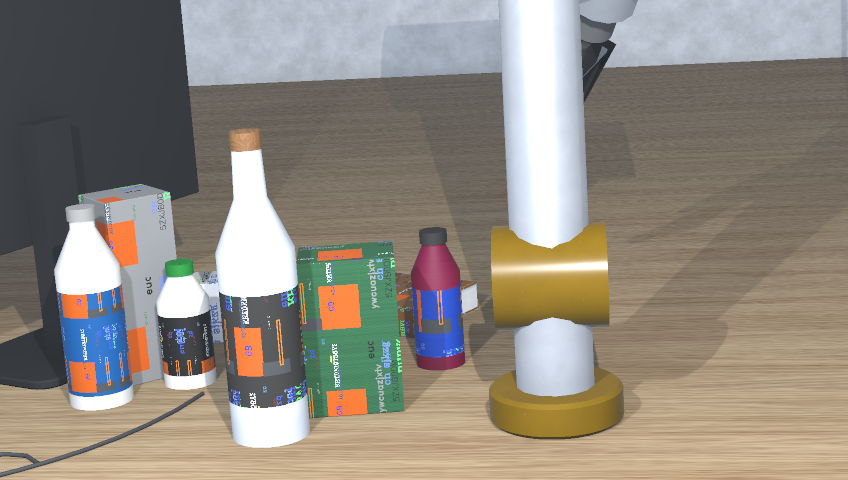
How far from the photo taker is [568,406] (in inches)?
58.16

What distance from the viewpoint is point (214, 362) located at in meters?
1.724

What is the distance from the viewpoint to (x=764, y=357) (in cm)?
168.7

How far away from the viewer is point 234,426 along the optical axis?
1530mm

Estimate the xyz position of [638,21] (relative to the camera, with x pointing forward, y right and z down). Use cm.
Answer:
(404.1, 54.8, -55.9)

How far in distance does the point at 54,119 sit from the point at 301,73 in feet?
7.968

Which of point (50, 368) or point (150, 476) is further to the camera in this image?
point (50, 368)

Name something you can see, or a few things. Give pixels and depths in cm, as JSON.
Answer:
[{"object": "bottle", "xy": [185, 329], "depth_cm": 168.9}]

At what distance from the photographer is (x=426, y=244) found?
1695mm

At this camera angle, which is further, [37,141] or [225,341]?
[37,141]

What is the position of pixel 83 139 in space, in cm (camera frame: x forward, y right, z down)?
(186.2, -40.1, -11.8)

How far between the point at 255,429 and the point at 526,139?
37.8 cm

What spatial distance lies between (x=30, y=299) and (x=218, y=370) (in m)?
0.473

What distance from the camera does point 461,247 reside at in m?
2.259

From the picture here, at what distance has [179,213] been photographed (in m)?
2.616

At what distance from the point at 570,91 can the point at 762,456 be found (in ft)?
1.229

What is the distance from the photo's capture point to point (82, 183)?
1.865 meters

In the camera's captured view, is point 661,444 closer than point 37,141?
Yes
